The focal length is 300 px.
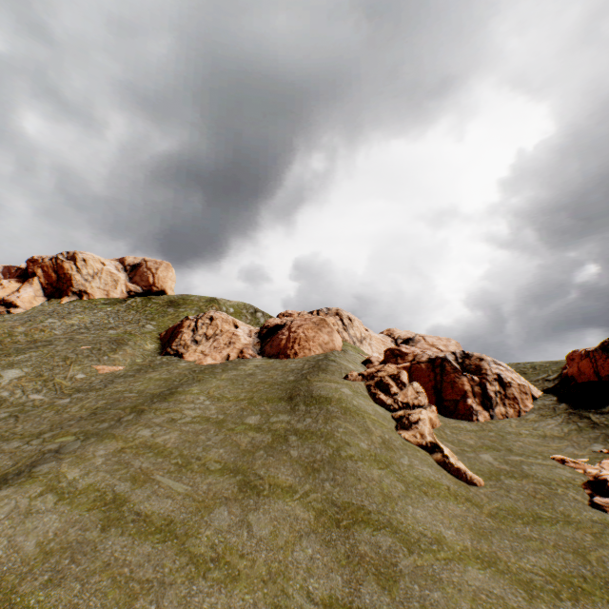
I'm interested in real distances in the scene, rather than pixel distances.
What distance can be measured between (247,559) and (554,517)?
447 inches

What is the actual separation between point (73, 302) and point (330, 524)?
63.9 m

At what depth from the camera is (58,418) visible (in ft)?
60.5

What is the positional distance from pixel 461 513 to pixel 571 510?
4.40 meters

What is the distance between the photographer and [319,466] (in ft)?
42.3

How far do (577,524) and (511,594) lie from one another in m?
5.03

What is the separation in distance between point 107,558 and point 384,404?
15.7 metres

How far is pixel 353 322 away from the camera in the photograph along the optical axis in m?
60.1

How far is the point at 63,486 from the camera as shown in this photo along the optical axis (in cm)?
1098

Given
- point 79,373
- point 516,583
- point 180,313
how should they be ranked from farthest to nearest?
point 180,313, point 79,373, point 516,583

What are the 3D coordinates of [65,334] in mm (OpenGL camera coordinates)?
(-31167, -3904, -39656)

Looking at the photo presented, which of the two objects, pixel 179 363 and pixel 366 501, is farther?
pixel 179 363

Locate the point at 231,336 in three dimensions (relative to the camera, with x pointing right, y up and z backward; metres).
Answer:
(-8.77, -3.84, -36.69)

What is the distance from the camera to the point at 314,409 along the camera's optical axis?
17.4m

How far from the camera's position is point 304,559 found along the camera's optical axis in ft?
29.5

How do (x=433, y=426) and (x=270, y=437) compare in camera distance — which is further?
(x=433, y=426)

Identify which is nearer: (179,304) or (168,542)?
(168,542)

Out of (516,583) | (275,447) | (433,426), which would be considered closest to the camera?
(516,583)

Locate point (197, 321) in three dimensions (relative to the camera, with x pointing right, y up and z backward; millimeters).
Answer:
(-13909, -2164, -39562)

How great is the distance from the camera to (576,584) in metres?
8.59

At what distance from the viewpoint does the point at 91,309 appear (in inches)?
2057

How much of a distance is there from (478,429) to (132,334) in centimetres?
3964

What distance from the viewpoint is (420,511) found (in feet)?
36.7
